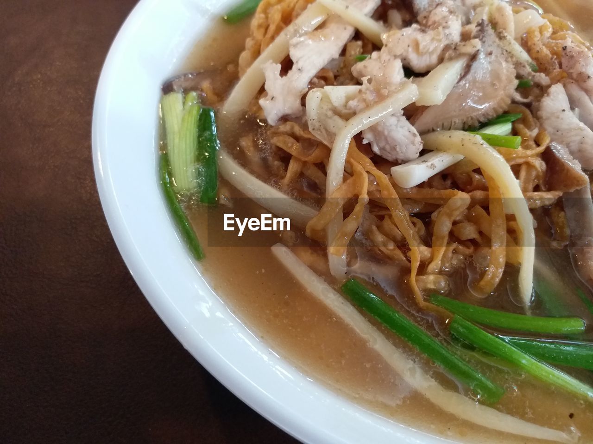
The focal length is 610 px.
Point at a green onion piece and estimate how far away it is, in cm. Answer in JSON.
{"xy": [422, 342], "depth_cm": 14.2}
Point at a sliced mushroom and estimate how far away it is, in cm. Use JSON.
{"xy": [474, 89], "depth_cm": 15.8}
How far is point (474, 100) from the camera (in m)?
0.16
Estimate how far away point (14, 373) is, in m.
0.15
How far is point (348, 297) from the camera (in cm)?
15.2
